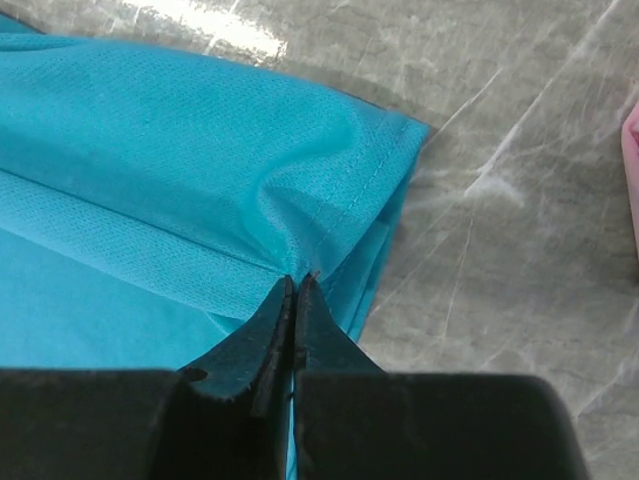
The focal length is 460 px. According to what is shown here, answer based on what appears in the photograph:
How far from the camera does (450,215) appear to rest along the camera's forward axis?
19.1cm

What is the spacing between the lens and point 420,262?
19.9 cm

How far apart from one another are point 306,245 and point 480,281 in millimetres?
78

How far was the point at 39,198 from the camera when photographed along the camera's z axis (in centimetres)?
19.7

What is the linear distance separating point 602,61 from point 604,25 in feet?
0.040

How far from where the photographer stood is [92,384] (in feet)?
0.110

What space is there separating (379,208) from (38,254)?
0.555ft

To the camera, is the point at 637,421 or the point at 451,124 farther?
the point at 637,421

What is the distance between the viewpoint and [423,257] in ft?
0.649

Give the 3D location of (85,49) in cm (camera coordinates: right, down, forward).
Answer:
(-9.4, -7.6, 18.0)

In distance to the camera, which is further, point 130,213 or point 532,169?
point 130,213

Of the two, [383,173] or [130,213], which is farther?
[130,213]

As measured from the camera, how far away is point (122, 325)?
233mm

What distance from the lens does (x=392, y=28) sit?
0.563 ft

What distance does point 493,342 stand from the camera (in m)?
0.206

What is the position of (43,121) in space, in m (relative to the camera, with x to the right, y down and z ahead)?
(-0.119, -0.051, 0.194)

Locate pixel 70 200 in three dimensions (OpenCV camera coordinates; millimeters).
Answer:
(-108, -17, 197)

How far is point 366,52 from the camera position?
0.175 m

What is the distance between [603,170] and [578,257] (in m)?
0.036

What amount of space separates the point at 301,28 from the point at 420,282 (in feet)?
0.376

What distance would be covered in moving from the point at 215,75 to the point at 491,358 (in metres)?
0.170
